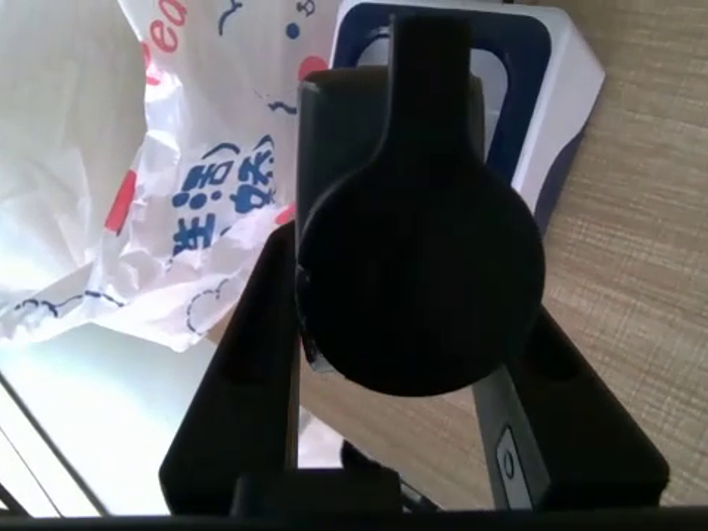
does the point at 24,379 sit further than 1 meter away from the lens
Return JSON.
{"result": true}
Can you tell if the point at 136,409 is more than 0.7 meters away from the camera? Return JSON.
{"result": true}
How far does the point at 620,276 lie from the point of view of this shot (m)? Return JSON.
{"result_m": 0.206}
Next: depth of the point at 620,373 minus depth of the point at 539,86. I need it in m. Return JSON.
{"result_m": 0.049}
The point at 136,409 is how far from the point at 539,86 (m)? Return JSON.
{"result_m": 1.805}
